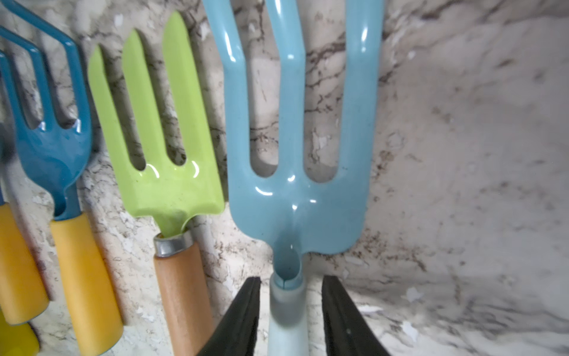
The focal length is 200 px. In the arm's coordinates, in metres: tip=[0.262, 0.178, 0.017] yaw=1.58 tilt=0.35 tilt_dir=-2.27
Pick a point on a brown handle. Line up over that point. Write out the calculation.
Brown handle: at (180, 275)
Spot straight below the gripper: (287, 290)
Offset right in the picture ~ -0.057 m
Offset up in the picture ~ 0.000 m
Picture right, in the arm's axes = (cos(yaw), sin(yaw)) = (cos(1.58), sin(1.58)) = (-0.009, 1.000)
Picture up, in the arm's axes = (-sin(yaw), cos(yaw)) = (-1.000, -0.009)
Move = offset right * picture right + offset up * picture up = -0.057 * (-0.009, 1.000) + 0.000 * (-1.000, -0.009) = (0.001, -0.057) m
Goal = tip + move = (0.262, 0.178) + (0.001, -0.057) = (0.263, 0.121) m
Length of the move = sqrt(0.001**2 + (-0.057)**2) = 0.057 m
Already lined up (within 0.02 m)? 0.057 >= 0.02, so no
